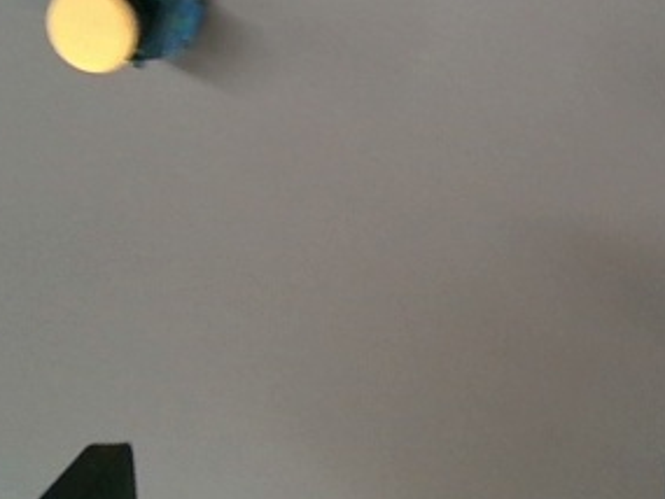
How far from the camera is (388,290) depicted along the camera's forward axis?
480 mm

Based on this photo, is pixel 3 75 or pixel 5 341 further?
pixel 5 341

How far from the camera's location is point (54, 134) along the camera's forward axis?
509mm

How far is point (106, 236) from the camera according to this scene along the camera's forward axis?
52.2cm

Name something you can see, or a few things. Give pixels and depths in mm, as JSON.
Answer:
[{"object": "button", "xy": [122, 24], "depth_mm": 386}]

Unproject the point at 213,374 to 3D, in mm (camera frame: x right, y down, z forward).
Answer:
(-65, 69, 533)

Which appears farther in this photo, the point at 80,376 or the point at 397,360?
the point at 80,376

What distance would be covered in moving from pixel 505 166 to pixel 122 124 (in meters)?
0.205

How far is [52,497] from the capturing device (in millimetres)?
142

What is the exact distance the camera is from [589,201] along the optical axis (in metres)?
0.430

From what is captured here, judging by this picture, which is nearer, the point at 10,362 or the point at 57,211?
the point at 57,211

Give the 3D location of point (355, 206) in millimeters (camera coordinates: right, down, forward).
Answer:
(13, -23, 469)

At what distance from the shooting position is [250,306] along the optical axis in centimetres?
51.0

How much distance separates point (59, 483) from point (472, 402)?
1.196 feet

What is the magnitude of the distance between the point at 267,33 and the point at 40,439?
29.6cm

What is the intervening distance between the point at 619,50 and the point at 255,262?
0.727 ft

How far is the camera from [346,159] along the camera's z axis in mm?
462

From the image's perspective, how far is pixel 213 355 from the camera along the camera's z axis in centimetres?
52.8
